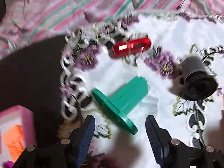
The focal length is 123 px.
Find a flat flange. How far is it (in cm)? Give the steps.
Location: (120, 103)
Endpoints: (119, 87), (133, 134)
Size in the image = sqrt((133 - 119)**2 + (134 - 87)**2) = 49 px
Actual size ~ 5.8 cm
Depth = focal length * actual size / size in the image = 123 * 5.8 / 49 = 14.6 cm
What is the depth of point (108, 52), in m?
0.217
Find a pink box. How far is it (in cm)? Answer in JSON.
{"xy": [26, 115], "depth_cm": 14.3}
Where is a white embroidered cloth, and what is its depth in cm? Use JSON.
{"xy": [142, 159], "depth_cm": 13.4}
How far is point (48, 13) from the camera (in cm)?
34.5
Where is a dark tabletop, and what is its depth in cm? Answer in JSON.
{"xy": [22, 75], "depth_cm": 20.9}
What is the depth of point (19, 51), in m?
0.252
